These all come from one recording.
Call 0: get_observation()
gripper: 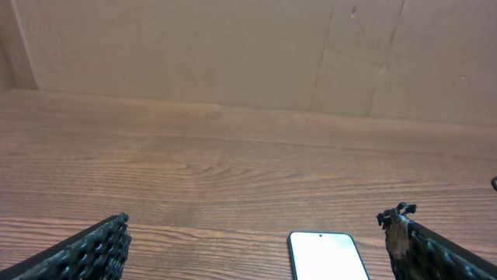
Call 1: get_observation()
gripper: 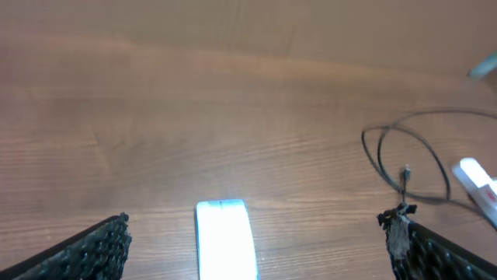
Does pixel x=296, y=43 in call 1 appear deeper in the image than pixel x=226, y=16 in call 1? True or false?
True
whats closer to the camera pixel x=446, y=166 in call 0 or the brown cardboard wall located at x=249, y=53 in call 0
Pixel x=446, y=166 in call 0 is closer to the camera.
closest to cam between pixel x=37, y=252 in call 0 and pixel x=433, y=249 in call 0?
Pixel x=433, y=249 in call 0, it seems.
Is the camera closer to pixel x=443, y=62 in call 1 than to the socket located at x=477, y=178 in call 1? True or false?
False
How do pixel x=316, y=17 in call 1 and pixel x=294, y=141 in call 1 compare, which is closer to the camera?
pixel x=294, y=141 in call 1
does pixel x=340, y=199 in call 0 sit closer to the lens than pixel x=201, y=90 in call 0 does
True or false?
True
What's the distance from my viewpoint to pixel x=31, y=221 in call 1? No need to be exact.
0.31 m from the camera.
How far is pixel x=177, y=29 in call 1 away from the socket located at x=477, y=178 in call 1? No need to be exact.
Roughly 0.71 m.
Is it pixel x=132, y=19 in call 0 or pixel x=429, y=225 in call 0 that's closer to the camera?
Pixel x=429, y=225 in call 0 is closer to the camera.
